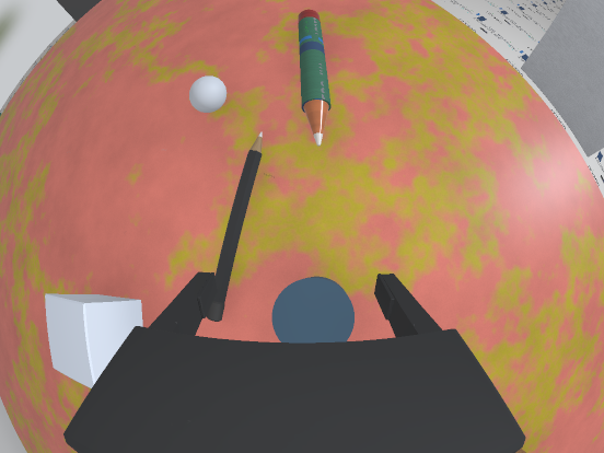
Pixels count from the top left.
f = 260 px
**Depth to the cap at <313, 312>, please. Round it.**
4 inches.

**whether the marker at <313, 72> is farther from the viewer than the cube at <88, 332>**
Yes.

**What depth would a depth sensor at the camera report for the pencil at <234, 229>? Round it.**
6 inches.

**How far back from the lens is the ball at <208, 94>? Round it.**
6 inches.

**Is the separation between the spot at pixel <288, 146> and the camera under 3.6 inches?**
No.

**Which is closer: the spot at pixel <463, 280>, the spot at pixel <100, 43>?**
The spot at pixel <463, 280>.

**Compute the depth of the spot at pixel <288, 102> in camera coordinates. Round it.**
7 inches.

